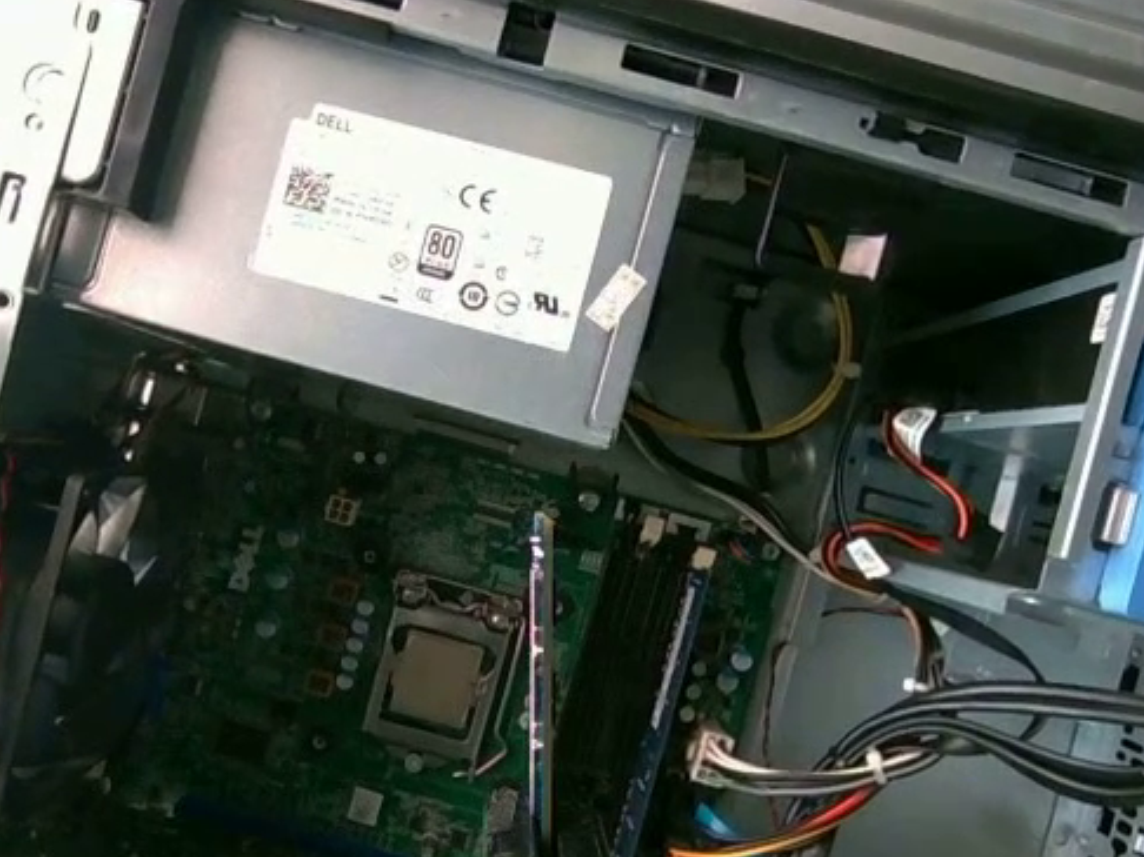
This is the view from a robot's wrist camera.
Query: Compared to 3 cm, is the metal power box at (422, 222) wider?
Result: Yes
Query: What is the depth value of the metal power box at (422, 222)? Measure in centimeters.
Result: 22.0 cm
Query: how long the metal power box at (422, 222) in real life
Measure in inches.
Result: 4.7 in
